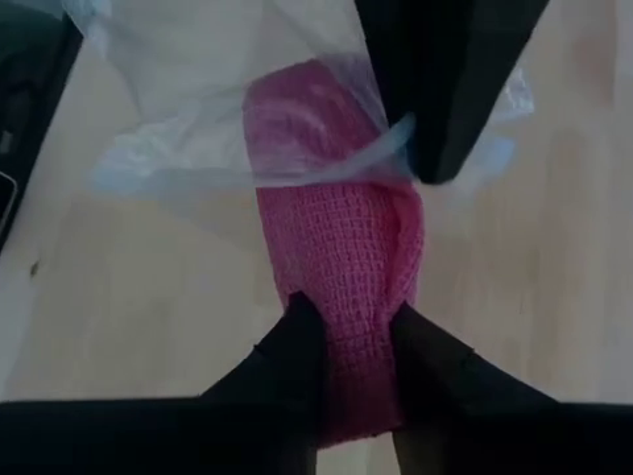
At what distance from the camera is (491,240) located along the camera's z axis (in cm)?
27.6

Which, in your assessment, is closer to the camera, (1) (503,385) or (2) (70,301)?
(1) (503,385)

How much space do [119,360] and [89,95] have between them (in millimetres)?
180

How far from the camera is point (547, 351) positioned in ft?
0.856

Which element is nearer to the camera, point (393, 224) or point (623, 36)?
point (393, 224)

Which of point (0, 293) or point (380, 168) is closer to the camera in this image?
point (380, 168)

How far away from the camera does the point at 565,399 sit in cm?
25.4

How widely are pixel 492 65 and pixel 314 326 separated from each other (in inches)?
2.56

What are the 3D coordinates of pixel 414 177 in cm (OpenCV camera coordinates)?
(2.4, -1.5, 10.5)

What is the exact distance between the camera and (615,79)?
0.309 metres

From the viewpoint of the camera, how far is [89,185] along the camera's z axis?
10.82 inches

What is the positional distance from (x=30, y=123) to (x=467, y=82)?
11.74 inches

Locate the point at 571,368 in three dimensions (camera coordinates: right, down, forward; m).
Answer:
(0.154, 0.079, 0.259)

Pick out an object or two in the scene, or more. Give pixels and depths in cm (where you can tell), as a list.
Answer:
- clear crinkly plastic bag (214, 132)
- bandage (331, 224): 9.8 cm

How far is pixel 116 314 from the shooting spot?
255 mm

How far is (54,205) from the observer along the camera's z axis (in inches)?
10.65

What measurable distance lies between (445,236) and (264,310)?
0.124 metres

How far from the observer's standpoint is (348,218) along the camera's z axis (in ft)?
0.321
